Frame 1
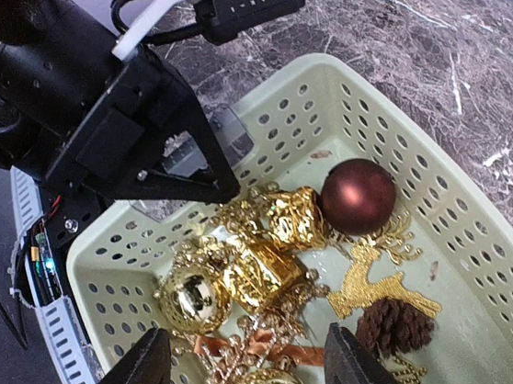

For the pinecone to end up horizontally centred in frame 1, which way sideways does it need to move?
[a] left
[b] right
a
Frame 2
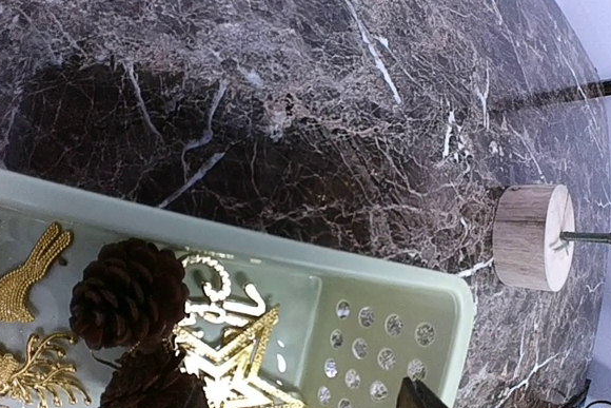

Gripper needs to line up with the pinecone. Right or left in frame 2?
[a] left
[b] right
a
